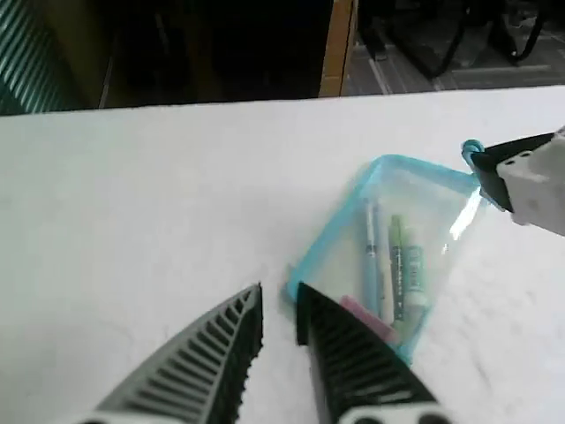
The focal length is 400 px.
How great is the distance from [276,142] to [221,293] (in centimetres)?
20.3

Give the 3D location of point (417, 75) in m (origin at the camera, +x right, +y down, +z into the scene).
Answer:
(0.563, -0.582, 1.681)

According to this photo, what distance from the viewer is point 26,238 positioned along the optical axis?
1.296 feet

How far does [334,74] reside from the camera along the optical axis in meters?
1.245

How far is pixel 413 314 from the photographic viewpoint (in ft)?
1.157

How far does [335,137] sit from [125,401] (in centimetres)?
43.6

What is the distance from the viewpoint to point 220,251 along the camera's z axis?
0.390 meters

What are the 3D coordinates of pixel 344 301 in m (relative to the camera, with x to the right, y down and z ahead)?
(0.056, 0.079, 0.359)

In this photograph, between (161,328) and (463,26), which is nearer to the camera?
(161,328)

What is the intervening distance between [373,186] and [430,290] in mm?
129

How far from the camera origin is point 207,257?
385mm

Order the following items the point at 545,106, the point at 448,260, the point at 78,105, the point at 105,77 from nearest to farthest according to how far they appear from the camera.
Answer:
1. the point at 448,260
2. the point at 545,106
3. the point at 78,105
4. the point at 105,77

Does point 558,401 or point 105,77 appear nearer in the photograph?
point 558,401

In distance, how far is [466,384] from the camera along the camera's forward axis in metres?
0.318

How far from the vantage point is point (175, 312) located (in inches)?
13.81

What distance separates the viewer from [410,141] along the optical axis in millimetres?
483

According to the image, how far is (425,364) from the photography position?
327 millimetres

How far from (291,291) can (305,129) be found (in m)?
0.219

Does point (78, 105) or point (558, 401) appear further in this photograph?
point (78, 105)

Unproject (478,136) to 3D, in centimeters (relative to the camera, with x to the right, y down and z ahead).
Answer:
(24.0, -9.5, 49.0)

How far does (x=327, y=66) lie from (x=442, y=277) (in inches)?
38.67

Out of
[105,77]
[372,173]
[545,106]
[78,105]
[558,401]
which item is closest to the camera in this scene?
[558,401]

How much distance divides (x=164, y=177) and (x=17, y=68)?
58.6 centimetres
